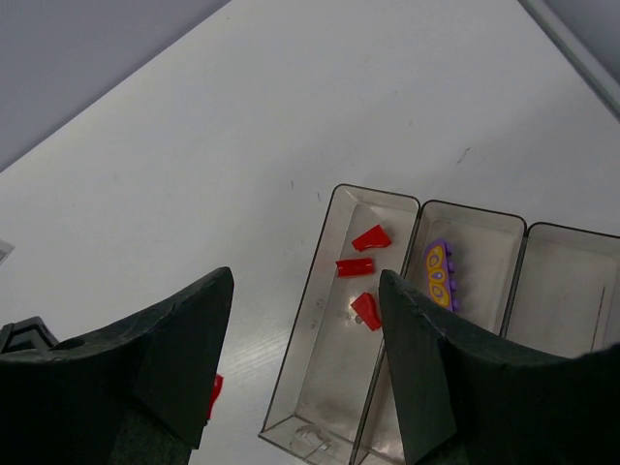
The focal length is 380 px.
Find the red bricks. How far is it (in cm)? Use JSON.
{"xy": [356, 265], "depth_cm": 36.9}
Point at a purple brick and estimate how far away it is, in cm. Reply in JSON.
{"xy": [439, 275], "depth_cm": 32.1}
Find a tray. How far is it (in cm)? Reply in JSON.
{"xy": [562, 291], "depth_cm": 31.6}
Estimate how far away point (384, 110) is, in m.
0.408
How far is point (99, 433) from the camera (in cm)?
6.5
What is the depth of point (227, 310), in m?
0.142
